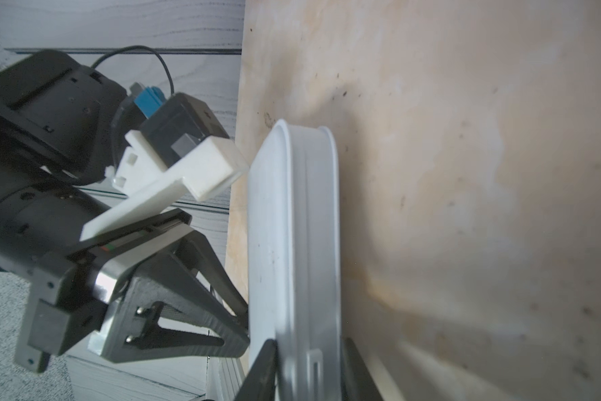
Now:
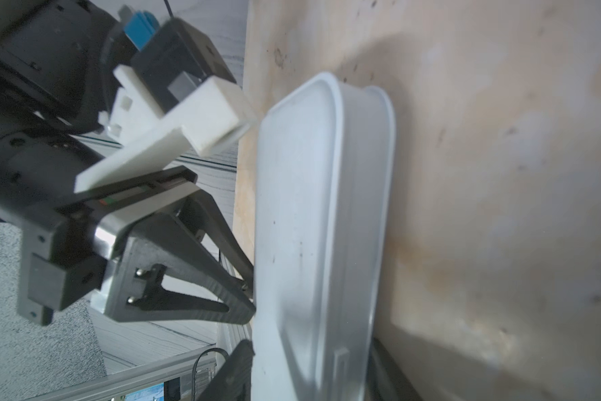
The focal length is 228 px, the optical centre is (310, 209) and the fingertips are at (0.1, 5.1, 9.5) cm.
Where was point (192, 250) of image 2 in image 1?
[190, 287]
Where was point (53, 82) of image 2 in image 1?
[63, 141]
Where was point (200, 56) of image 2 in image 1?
[200, 121]
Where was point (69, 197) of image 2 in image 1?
[76, 245]
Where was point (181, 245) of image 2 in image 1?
[180, 282]
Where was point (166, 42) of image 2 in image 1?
[171, 111]
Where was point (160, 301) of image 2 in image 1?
[155, 340]
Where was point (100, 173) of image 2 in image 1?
[106, 221]
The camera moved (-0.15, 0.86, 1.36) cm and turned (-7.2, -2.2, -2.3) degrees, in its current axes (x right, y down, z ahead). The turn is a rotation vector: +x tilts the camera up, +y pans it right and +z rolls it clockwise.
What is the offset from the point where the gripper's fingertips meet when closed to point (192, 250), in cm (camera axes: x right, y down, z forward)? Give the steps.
Same point in image 1: (190, 287)
Lens distortion: small, but non-square pixels can throw off triangulation
Depth: about 12.5 cm
Right of the camera: about -6.5 cm
Down from the camera: about 2.1 cm
Offset = (right, down, depth) - fingertips = (-6.5, 2.1, 12.5) - (0.1, 5.1, 9.5) = (-6.6, -3.0, 3.0) cm
Between the fingers? no
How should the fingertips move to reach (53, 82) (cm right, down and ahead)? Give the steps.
Same point in image 1: (63, 141)
Lens distortion: small, but non-square pixels can throw off triangulation
Depth: about 11.7 cm
Right of the camera: about -13.2 cm
Down from the camera: about -6.2 cm
Offset = (right, down, depth) - fingertips = (-13.2, -6.2, 11.7) - (0.1, 5.1, 9.5) = (-13.3, -11.3, 2.2) cm
Between the fingers? no
